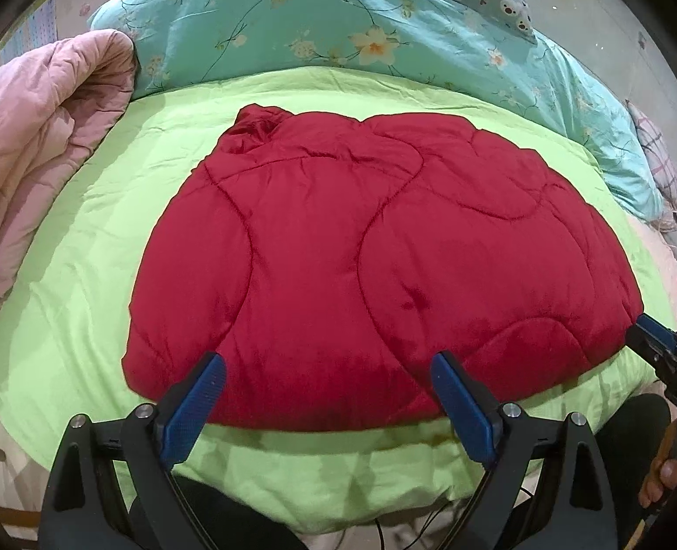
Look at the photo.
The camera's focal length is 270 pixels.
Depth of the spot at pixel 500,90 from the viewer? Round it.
0.48 meters.

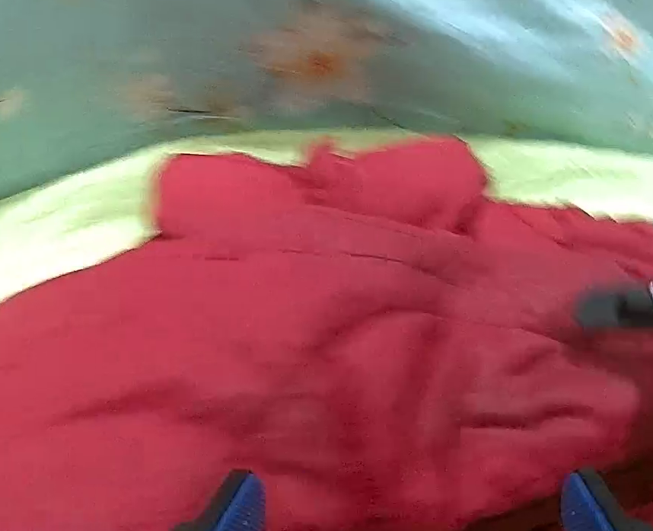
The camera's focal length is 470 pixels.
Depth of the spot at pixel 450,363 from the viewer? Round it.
0.17 meters.

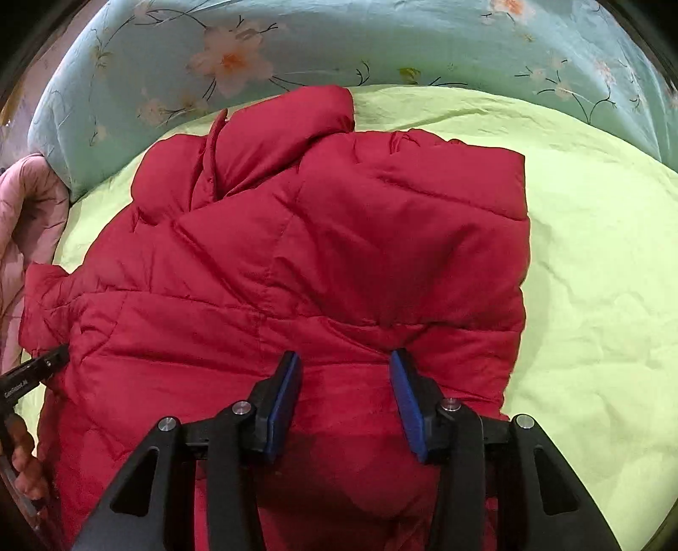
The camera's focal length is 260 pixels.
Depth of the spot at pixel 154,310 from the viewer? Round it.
0.12 meters.

